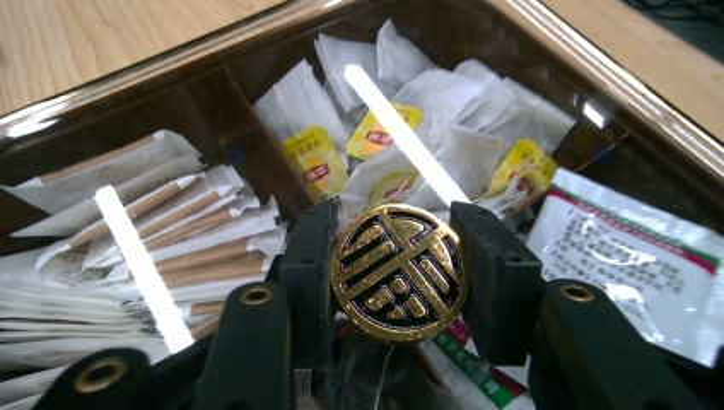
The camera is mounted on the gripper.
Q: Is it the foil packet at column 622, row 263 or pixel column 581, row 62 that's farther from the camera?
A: Pixel column 581, row 62.
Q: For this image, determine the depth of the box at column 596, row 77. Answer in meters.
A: Approx. 0.16 m.
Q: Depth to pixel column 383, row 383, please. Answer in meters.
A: Approx. 0.11 m.
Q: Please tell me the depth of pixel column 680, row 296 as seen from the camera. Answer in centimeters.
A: Approx. 12 cm.
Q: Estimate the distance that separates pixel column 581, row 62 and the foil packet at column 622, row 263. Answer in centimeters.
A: Approx. 9 cm.
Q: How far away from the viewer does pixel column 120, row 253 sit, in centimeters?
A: Approx. 14 cm.
